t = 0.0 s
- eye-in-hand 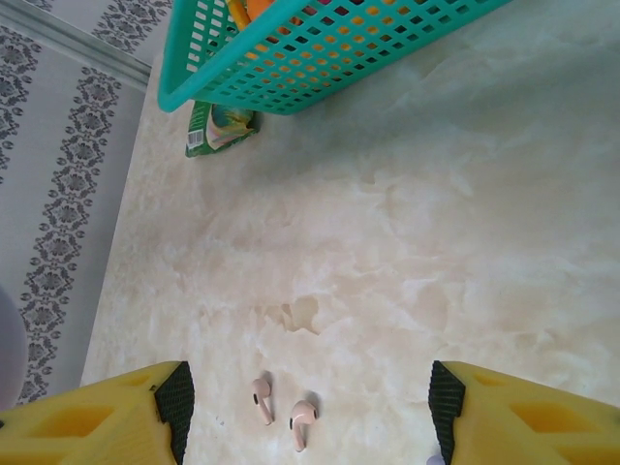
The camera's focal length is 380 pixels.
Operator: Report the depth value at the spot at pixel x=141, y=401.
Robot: 7.1 centimetres
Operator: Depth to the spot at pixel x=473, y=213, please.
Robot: 20.2 centimetres
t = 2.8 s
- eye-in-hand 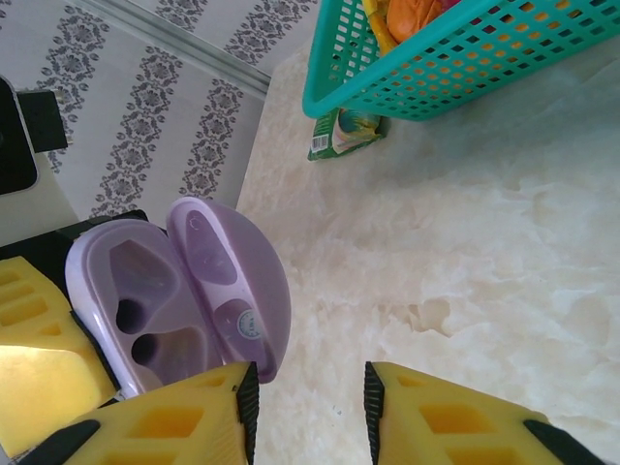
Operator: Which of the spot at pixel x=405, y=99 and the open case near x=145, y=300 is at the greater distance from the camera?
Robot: the spot at pixel x=405, y=99
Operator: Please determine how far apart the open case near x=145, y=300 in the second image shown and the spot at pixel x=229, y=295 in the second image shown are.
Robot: 2.0 centimetres
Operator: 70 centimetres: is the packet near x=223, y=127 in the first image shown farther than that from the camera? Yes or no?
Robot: no
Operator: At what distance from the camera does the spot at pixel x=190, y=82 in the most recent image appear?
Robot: 76.2 centimetres
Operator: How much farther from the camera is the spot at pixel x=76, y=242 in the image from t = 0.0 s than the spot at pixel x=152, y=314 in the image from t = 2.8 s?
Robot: 59.1 centimetres
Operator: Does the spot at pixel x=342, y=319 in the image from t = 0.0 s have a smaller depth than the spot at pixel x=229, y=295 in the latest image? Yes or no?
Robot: no
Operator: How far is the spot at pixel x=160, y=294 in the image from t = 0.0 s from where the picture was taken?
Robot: 47.2 centimetres
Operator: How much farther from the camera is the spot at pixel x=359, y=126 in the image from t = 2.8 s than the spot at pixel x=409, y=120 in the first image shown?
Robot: 15.3 centimetres
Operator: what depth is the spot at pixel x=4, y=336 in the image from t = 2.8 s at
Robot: 8.8 centimetres
